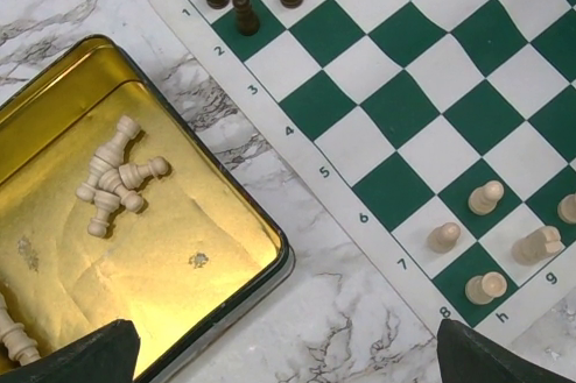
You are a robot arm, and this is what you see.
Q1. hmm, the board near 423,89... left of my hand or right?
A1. right

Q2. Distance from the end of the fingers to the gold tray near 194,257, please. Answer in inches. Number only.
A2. 6.8

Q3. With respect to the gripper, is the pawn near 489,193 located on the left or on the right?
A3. right

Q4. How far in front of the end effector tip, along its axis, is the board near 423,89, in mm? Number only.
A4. 207

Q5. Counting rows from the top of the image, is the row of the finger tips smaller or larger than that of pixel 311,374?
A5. smaller

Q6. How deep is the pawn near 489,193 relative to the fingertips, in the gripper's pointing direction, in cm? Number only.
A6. 12.9

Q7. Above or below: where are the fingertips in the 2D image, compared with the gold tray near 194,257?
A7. below

